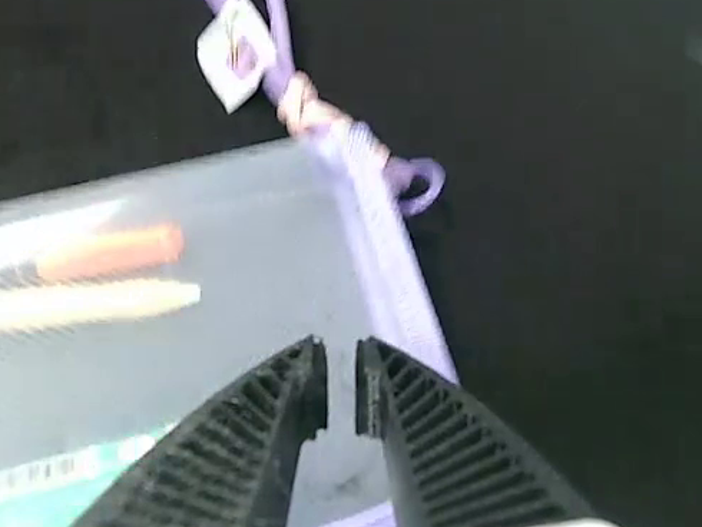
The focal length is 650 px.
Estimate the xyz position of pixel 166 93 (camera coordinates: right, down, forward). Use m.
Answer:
(-0.068, -0.063, 0.241)

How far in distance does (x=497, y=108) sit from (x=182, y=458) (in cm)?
20.6

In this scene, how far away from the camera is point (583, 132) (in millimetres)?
265

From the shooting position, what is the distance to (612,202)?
26.1cm

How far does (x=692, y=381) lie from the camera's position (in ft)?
0.841

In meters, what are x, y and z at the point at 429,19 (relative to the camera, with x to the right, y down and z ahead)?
(0.032, -0.101, 0.266)

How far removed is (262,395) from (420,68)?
0.602 ft

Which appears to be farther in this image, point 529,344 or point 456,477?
point 529,344

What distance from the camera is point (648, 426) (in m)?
0.253

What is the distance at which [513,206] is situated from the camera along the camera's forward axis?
254 mm

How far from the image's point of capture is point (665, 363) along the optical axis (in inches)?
10.00

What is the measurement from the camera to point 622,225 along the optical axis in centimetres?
26.0

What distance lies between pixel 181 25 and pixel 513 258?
15.7 cm

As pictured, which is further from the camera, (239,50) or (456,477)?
(239,50)

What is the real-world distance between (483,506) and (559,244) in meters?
0.184

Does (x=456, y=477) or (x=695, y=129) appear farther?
(x=695, y=129)

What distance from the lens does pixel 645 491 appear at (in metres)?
0.247

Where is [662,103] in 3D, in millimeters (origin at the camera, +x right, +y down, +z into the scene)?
(134, -69, 274)

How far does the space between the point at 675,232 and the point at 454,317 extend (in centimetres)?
10.2

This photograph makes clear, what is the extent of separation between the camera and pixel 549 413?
0.802 feet

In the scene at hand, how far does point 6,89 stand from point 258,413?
0.609 feet
